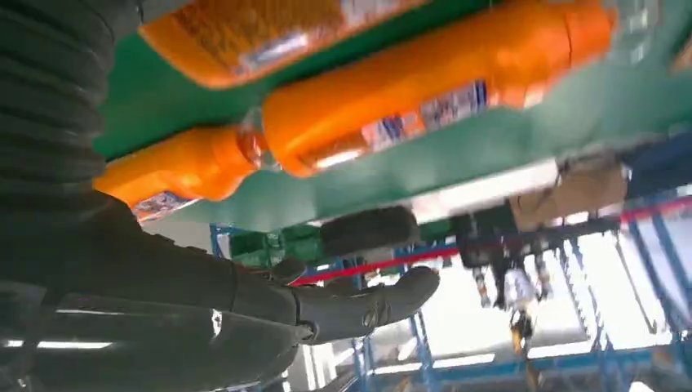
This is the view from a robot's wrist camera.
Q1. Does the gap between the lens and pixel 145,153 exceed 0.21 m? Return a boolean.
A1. true

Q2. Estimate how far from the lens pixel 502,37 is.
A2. In camera coordinates, pixel 502,37 has a depth of 0.244 m.

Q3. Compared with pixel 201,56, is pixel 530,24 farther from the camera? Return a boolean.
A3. true

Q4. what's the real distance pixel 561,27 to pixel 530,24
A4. In the real scene, pixel 561,27 and pixel 530,24 are separated by 0.022 m, point to point.

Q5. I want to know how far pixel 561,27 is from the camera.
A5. The distance from the camera to pixel 561,27 is 0.242 m.

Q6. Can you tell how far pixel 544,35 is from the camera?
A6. Seen from the camera, pixel 544,35 lies at a depth of 0.243 m.

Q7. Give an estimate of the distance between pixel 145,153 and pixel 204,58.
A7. The direct distance between pixel 145,153 and pixel 204,58 works out to 0.217 m.

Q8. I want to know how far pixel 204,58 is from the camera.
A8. Seen from the camera, pixel 204,58 lies at a depth of 0.163 m.

